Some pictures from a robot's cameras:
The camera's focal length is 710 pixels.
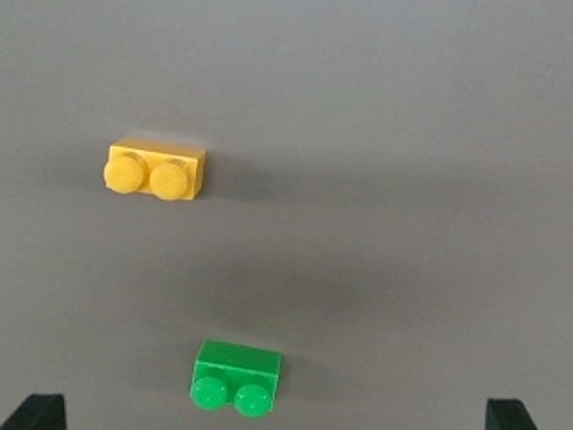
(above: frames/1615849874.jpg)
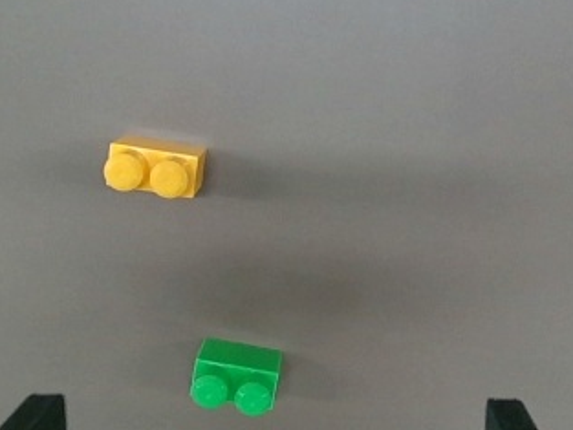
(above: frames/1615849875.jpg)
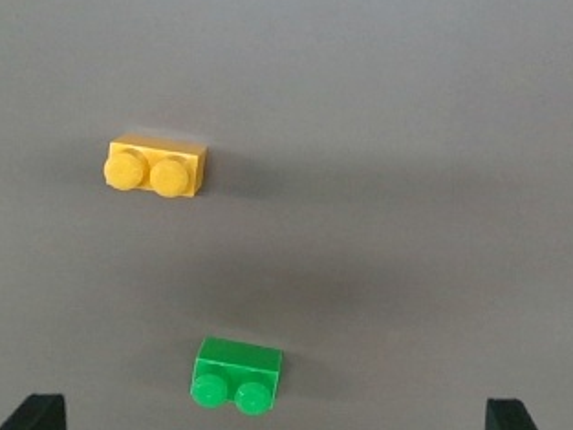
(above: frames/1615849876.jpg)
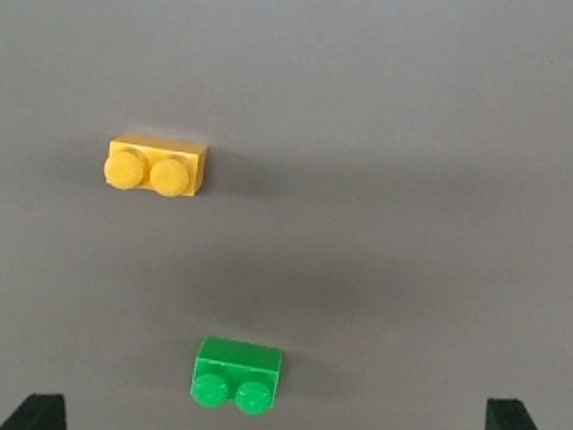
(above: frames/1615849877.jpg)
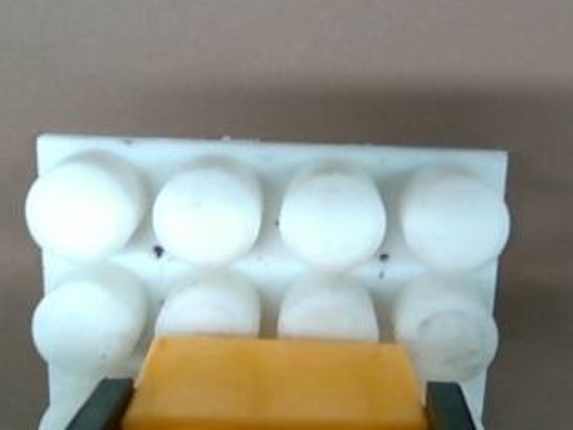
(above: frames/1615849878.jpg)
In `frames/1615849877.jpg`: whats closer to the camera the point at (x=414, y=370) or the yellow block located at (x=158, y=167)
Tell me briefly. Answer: Should be the yellow block located at (x=158, y=167).
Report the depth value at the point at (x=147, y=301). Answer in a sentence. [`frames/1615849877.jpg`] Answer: I'd estimate 57 cm.
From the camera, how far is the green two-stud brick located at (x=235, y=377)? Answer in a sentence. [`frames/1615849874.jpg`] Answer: It's 54 cm away.
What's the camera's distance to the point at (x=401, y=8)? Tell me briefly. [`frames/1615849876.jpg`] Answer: Maybe 50 cm.
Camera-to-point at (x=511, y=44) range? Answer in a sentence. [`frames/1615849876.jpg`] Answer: It's 50 cm away.
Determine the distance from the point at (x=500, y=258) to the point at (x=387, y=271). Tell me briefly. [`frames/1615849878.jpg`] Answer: Roughly 4 cm in a straight line.
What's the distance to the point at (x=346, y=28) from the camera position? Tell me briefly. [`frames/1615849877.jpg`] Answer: Looks like 50 cm.
